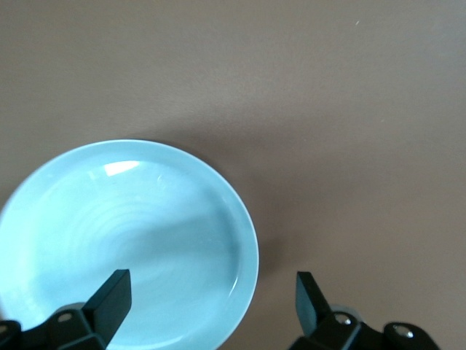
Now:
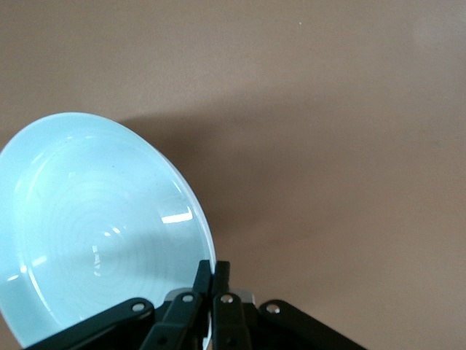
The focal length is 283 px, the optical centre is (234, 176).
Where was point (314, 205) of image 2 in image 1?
[389, 262]
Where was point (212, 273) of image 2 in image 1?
on the gripper
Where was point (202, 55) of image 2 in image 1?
[231, 78]
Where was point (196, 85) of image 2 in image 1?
[226, 118]
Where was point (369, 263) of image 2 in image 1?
out of view
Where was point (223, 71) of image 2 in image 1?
[261, 97]
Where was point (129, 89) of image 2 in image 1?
[137, 130]
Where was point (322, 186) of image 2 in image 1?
[399, 236]
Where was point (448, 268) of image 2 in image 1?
out of view
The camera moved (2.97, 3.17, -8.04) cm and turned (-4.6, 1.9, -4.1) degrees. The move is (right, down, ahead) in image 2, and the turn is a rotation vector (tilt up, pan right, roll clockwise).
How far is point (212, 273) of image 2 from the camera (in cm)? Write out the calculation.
Match in image 1: it moves with the camera, so can't triangulate
Estimated depth ≈ 14.3 cm
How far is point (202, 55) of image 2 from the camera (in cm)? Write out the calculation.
Match in image 1: (231, 78)
Lens distortion: small
Corrected for the turn = (231, 78) rotated by (4.6, -1.9, 4.1) degrees = (229, 51)
Shift in x = 229 − 202 = 27 px
Pixels from centre = 229 − 234 = -5 px
Depth = (focal length × move right − pixels from centre × move ahead) / shift = (283 × 2.97 − (-5) × (-8.04)) / 27 = (840.51 − 40.2) / 27 = 800.31 / 27 = 29.6 cm
